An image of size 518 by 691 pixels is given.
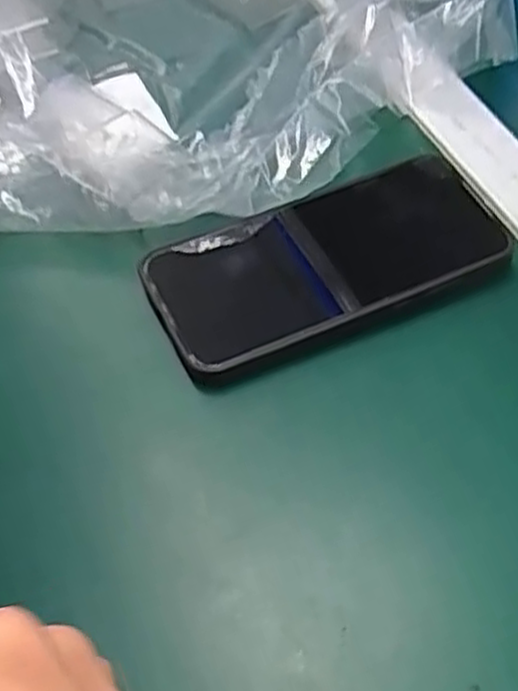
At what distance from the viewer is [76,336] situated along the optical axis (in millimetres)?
407

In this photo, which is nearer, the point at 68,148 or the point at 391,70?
the point at 68,148

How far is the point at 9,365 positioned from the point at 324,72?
22.4 centimetres

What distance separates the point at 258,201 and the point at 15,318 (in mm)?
138

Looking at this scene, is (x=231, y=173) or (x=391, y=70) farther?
(x=391, y=70)

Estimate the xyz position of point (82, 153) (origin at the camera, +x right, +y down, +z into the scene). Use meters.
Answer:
(-0.076, -0.080, 0.384)

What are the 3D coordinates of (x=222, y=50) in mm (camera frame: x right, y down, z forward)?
(-15, -162, 491)

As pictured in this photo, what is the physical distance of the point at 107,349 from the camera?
409mm

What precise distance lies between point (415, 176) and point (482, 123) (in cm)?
8.0

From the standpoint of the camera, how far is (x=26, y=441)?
444mm

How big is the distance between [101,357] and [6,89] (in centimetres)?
14.4

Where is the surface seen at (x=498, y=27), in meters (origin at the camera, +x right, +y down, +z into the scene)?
(0.130, -0.161, 0.424)

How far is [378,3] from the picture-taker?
1.437 ft

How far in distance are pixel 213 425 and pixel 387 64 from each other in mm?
216

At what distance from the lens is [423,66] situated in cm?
44.0

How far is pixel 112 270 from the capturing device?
0.38 metres

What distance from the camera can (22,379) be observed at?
1.399 ft

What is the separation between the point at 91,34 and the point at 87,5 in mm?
25

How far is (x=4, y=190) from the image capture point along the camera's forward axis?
1.269 ft

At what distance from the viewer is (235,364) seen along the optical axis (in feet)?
1.06
